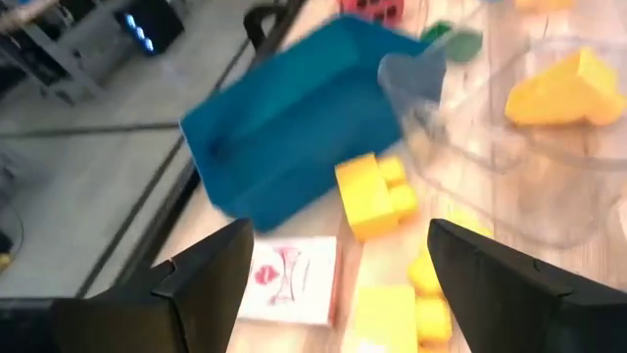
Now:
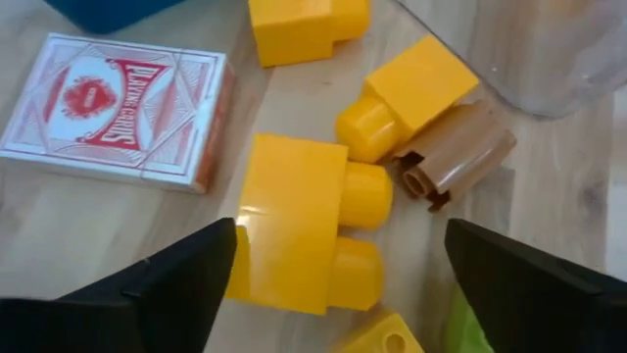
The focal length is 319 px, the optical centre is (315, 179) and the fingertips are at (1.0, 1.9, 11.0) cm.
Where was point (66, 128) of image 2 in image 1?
[256, 295]
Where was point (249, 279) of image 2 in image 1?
out of view
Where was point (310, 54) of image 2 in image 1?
[385, 230]
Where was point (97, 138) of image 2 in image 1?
[272, 299]
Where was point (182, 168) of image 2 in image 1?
[320, 312]
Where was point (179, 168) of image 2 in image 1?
[318, 312]
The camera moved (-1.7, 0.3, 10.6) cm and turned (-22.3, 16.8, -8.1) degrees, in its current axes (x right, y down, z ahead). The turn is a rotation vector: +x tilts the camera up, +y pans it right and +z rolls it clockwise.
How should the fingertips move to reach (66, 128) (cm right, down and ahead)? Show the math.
Match in image 1: (256, 295)
Lens distortion: small
Without the rotation = (256, 295) rotated by (22.3, -16.8, 8.1) degrees = (148, 154)
Parallax in x = 148 - 66 = 82 px
Pixels from centre = 148 - 315 = -167 px
Depth = (focal length * move right - pixels from centre * move ahead) / parallax = (319 * (-1.7) - (-167) * 10.6) / 82 = (-542.3 - (-1770.2)) / 82 = 1227.9 / 82 = 15.0 cm
Right of the camera: about -11.9 cm
Down from the camera: about -2.4 cm
From the fingertips = (right, down, depth) - fingertips = (-11.9, -2.4, 15.0) - (1.0, 1.9, 11.0) = (-12.9, -4.3, 4.0) cm
Between the fingers? no
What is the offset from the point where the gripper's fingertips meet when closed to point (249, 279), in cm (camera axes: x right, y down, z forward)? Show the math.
Match in image 1: out of view, so can't triangulate
Estimated depth: about 11.0 cm
Right of the camera = (x - centre x) * depth / focal length = (249 - 315) * 11.0 / 319 = -2.3 cm
Down from the camera = (y - centre y) * depth / focal length = (279 - 179) * 11.0 / 319 = 3.4 cm
From the fingertips = (right, down, depth) - fingertips = (-2.3, 3.4, 11.0) - (1.0, 1.9, 11.0) = (-3.3, 1.5, 0.0) cm
Between the fingers? maybe
